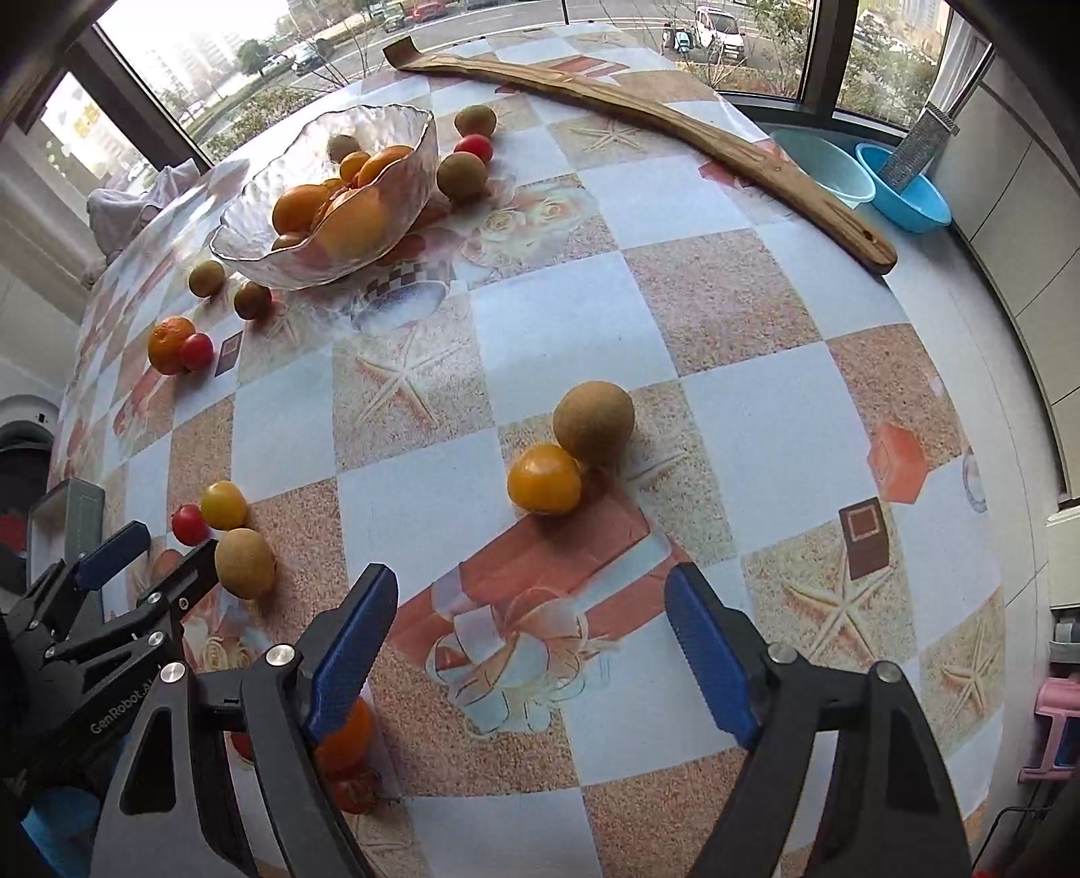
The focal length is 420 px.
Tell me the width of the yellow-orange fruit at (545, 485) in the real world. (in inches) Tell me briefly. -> The yellow-orange fruit at (545, 485) is roughly 0.9 inches across.
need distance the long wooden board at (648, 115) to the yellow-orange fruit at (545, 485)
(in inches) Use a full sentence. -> distance from the long wooden board at (648, 115) to the yellow-orange fruit at (545, 485) is roughly 8.6 inches
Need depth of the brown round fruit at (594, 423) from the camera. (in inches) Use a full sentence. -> From where the picture was taken, the brown round fruit at (594, 423) is about 4.6 inches away.
